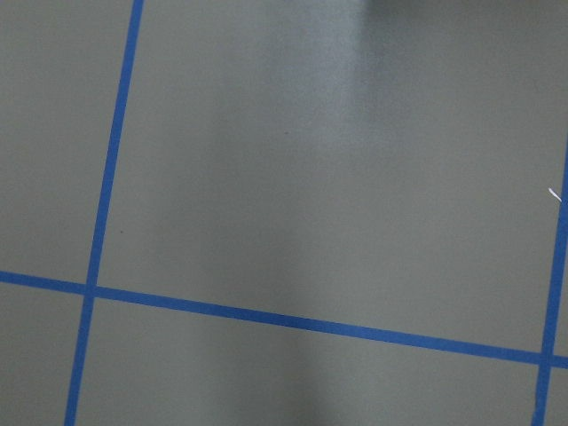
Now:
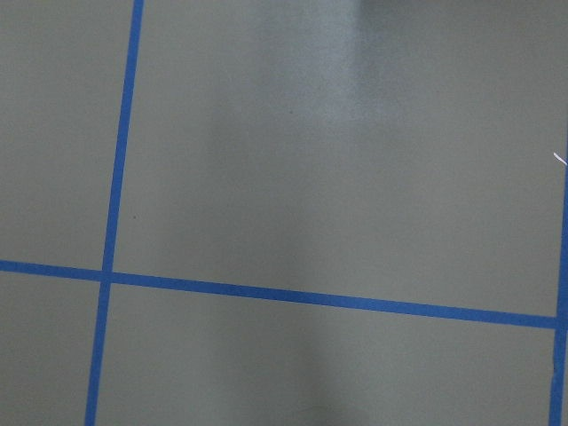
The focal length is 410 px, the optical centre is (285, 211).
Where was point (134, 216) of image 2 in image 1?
[122, 230]
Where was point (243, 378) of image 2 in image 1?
[225, 400]
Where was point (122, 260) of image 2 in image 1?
[108, 275]
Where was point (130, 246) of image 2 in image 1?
[117, 260]
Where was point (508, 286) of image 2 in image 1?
[494, 320]
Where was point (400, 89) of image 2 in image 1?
[398, 116]
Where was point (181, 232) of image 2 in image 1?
[169, 249]
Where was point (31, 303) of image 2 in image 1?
[12, 313]
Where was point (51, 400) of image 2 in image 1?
[28, 413]
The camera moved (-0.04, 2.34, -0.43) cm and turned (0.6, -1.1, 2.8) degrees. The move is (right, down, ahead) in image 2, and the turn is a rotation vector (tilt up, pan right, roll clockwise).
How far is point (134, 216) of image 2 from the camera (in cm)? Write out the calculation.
Match in image 1: (122, 230)
Lens distortion: small
With the camera's turn undone = (122, 230) rotated by (-0.6, 1.1, -2.8) degrees = (132, 242)
Shift in y = 242 − 216 = 26 px
Pixels from centre = 242 − 211 = 31 px
Depth = (focal length × move down − pixels from centre × move ahead) / shift = (410 × 2.34 − 31 × (-0.43)) / 26 = (959.4 − (-13.33)) / 26 = 972.73 / 26 = 37.4 cm
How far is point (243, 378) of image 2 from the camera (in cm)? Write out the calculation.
Match in image 1: (225, 400)
Lens distortion: small
With the camera's turn undone = (225, 400) rotated by (-0.6, 1.1, -2.8) degrees = (242, 407)
Shift in y = 407 − 378 = 29 px
Pixels from centre = 407 − 211 = 196 px
Depth = (focal length × move down − pixels from centre × move ahead) / shift = (410 × 2.34 − 196 × (-0.43)) / 29 = (959.4 − (-84.28)) / 29 = 1043.68 / 29 = 36.0 cm
